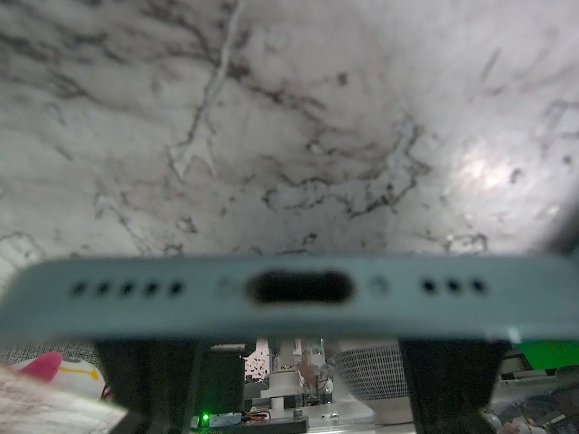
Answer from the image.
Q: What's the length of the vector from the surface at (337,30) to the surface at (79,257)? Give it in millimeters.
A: approx. 68 mm
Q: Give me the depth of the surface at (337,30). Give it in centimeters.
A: approx. 3 cm
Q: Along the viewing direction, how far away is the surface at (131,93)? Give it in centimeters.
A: approx. 4 cm
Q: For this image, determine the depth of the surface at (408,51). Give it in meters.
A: approx. 0.03 m
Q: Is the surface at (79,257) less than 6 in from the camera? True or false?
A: true
